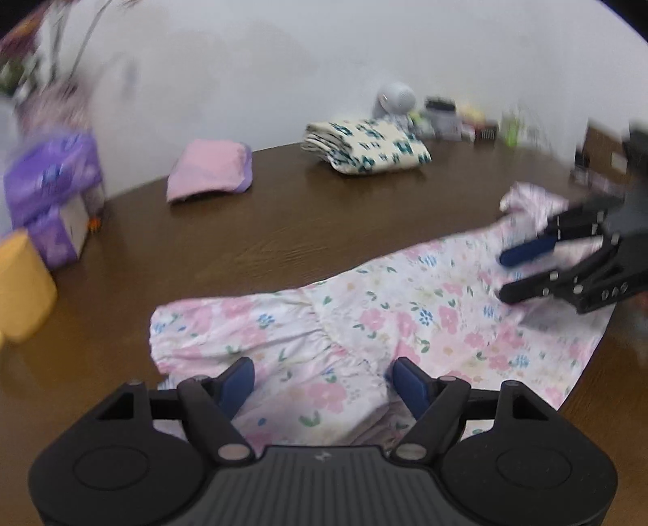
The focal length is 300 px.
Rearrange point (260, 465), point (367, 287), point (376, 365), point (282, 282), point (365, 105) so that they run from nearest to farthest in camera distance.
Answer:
point (260, 465) < point (376, 365) < point (367, 287) < point (282, 282) < point (365, 105)

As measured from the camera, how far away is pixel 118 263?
26.8 cm

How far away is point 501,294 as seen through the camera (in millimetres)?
201

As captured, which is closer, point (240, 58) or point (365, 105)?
point (240, 58)

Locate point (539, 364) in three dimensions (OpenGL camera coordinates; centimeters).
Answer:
(14.3, -4.9, -15.6)

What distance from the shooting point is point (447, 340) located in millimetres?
172

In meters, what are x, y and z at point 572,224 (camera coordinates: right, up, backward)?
(0.213, 0.056, -0.186)

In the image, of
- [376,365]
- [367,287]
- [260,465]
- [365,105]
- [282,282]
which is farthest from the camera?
[365,105]

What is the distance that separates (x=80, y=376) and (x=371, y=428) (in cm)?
20.8

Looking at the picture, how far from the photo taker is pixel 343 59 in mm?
502

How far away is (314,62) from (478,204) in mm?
438

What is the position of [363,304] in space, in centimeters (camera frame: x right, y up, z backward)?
(2.5, -0.8, -18.5)

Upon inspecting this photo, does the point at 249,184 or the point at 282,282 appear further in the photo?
the point at 249,184

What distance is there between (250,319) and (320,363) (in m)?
0.049

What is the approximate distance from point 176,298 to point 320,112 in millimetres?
526

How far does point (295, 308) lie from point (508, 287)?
0.158m

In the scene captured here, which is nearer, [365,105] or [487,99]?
[365,105]

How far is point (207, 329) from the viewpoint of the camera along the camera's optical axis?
159 mm

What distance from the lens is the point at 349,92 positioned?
56.0cm

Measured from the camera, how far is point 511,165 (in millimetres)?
516

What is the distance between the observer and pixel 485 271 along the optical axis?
223 mm

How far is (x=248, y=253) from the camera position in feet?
0.883

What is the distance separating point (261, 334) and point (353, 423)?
2.76 inches
